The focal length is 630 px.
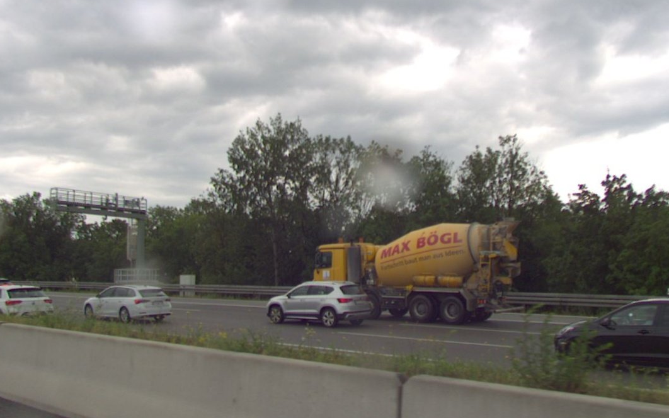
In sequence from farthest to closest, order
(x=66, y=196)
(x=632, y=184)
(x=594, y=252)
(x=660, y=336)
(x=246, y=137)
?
1. (x=246, y=137)
2. (x=632, y=184)
3. (x=594, y=252)
4. (x=66, y=196)
5. (x=660, y=336)

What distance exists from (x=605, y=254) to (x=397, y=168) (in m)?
22.2

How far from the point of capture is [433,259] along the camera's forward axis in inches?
941

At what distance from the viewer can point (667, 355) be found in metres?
12.3

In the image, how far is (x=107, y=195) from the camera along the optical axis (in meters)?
52.2

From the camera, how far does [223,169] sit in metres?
70.6

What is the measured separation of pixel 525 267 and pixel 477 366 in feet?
33.4

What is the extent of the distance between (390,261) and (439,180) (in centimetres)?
4258

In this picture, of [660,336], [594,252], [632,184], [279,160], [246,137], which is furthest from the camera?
[246,137]

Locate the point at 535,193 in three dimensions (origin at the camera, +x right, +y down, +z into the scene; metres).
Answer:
(24.16, -1.74, 76.97)

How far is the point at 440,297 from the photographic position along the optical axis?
23513mm

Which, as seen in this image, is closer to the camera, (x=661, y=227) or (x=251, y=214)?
(x=661, y=227)

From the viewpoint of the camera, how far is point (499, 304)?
74.2 feet

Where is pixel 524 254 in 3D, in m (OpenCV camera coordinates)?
(6.72, 1.60, 22.54)

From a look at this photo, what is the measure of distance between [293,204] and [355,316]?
45.6 m

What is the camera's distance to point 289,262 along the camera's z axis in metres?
73.9

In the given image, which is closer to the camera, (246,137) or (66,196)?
(66,196)

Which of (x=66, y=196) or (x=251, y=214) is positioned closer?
(x=66, y=196)

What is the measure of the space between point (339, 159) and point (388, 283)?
175 feet

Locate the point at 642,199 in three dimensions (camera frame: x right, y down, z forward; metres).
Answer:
(29.84, -0.83, 62.58)

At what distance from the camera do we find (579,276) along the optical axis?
6221 cm

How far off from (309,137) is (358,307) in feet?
167

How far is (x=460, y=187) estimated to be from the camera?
7953 centimetres
